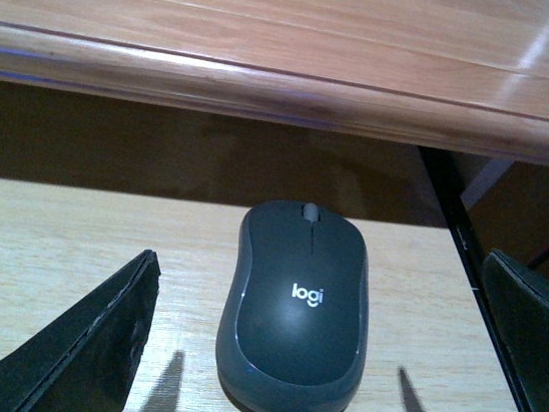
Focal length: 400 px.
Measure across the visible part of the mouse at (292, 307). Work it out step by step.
Real size: about 5.3 cm
Endpoints: (227, 302), (367, 313)
Size in the image = sqrt((367 - 227)^2 + (313 - 302)^2) = 140 px
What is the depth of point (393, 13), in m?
0.249
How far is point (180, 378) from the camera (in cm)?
14.6
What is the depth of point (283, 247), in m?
0.159
